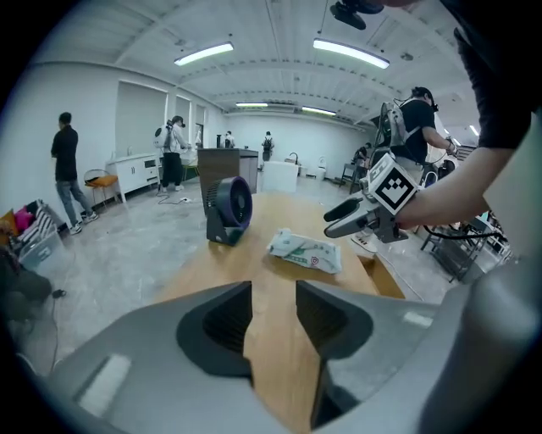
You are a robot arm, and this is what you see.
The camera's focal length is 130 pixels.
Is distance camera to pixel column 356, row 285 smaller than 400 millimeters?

Yes.

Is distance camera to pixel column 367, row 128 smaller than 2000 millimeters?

No.

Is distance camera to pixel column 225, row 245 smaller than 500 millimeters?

Yes.

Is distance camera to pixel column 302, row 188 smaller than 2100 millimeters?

No.

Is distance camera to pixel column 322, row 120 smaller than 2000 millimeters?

No.

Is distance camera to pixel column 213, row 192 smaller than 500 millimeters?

Yes.

